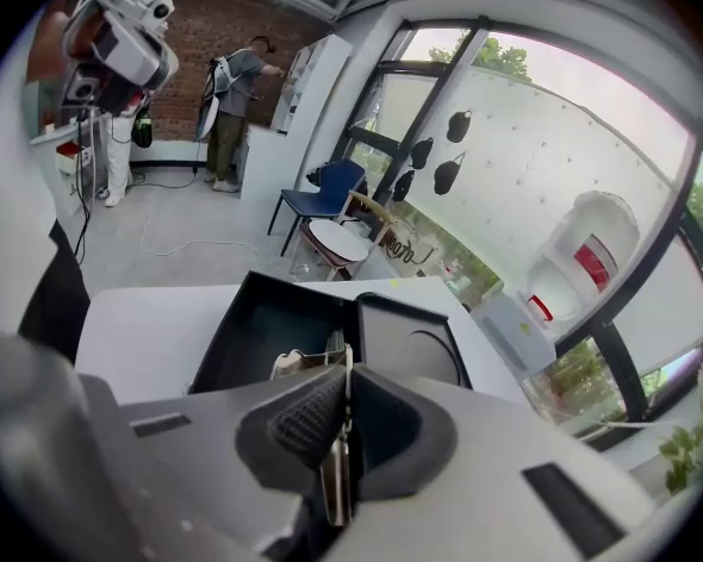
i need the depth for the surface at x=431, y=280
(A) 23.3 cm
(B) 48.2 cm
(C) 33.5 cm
B
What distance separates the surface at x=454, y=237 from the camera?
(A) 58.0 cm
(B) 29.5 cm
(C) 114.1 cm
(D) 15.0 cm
C
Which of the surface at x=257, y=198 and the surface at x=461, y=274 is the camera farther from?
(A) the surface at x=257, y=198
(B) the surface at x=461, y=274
A
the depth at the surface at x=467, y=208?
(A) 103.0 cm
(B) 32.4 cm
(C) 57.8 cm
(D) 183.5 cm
A
